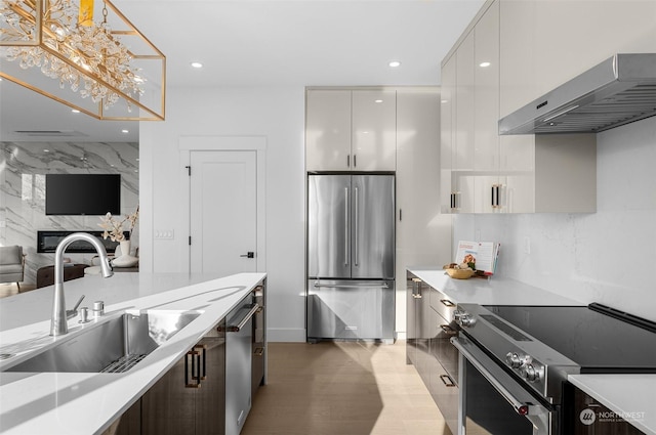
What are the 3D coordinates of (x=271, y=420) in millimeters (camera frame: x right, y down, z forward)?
(-381, 1358, 2562)

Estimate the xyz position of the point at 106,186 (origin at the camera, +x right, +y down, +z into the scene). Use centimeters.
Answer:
(-434, -60, 748)

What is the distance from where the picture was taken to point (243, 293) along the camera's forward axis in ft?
7.52

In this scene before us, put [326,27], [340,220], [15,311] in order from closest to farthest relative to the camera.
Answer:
[15,311] → [326,27] → [340,220]

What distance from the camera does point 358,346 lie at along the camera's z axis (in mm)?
4039

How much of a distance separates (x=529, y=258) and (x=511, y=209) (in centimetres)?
59

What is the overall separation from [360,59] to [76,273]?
16.2 feet

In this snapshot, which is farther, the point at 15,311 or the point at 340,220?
the point at 340,220

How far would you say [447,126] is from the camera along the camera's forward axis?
3.36 m

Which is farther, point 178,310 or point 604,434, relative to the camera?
point 178,310

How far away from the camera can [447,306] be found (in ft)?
7.45

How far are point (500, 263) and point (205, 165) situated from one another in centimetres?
316

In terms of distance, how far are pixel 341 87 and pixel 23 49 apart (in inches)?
118

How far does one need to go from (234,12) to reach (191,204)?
2.24m

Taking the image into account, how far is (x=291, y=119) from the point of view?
13.9ft

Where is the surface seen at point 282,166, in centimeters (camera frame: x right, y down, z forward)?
(-51, -57, 425)

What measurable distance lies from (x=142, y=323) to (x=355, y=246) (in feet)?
8.45

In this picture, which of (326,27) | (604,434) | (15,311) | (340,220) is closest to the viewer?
(604,434)

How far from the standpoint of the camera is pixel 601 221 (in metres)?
1.90

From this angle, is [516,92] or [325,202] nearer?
[516,92]

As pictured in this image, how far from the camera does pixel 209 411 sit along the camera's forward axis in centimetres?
167

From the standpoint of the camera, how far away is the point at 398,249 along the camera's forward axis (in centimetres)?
418

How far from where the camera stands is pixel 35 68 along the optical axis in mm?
3979
